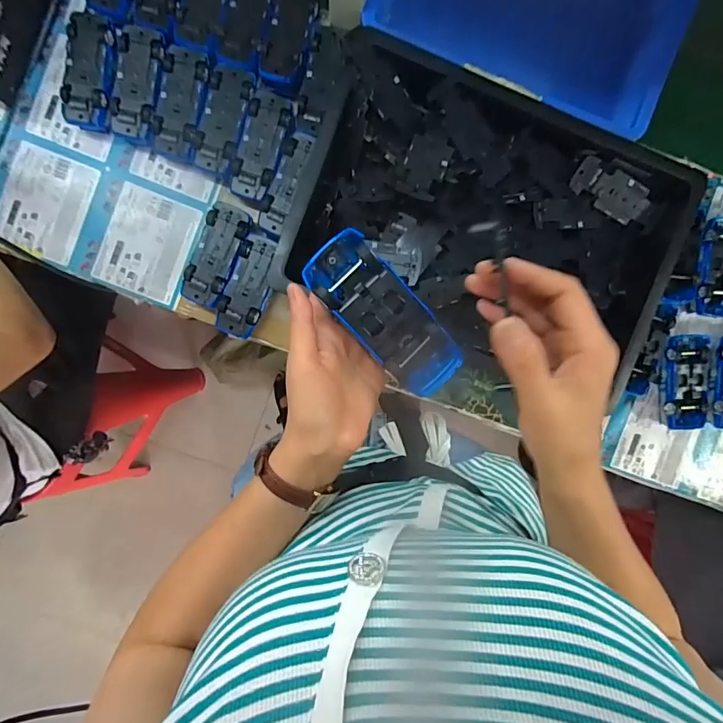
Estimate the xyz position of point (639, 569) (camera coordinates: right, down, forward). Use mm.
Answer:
(204, 153, 320)

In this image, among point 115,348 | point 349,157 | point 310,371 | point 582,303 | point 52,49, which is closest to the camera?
point 582,303

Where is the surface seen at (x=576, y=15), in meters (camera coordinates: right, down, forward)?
(0.310, -0.500, 0.629)

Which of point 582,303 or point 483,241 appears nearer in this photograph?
point 582,303

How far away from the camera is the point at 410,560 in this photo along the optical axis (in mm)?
239

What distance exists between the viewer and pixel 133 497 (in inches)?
63.25

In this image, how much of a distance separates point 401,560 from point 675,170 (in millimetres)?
566

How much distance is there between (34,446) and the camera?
689 millimetres

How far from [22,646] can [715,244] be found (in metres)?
2.021

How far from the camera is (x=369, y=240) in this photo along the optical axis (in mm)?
536

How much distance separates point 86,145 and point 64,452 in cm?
49.2

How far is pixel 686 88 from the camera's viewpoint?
711 millimetres

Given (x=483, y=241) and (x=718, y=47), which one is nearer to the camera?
(x=483, y=241)

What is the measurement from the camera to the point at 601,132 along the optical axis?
0.521 m

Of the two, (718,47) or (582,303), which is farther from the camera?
(718,47)

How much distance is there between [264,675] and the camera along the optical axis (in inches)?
7.54

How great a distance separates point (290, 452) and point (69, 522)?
60.18 inches

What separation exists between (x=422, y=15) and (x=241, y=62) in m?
0.259

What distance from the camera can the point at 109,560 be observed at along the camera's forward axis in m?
1.552

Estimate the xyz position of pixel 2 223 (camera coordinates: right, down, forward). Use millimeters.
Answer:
(-484, -185, 587)

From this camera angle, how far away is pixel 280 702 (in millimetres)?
183

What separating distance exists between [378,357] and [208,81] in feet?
1.535

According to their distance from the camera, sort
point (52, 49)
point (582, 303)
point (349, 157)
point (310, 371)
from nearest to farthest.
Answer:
point (582, 303) < point (310, 371) < point (349, 157) < point (52, 49)
